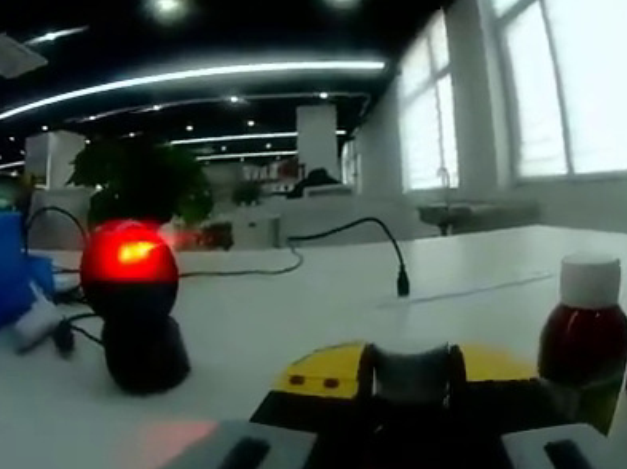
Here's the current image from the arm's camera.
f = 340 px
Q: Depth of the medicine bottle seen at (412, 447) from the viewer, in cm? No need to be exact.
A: 11 cm.
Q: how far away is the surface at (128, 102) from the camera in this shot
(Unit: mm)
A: 3781 mm.
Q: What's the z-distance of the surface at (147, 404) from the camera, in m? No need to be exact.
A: 0.24 m.
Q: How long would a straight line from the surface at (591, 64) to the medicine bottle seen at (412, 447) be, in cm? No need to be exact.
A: 194 cm.
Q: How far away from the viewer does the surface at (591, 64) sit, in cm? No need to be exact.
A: 112 cm.
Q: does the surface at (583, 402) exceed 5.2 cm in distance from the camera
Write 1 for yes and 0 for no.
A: 1
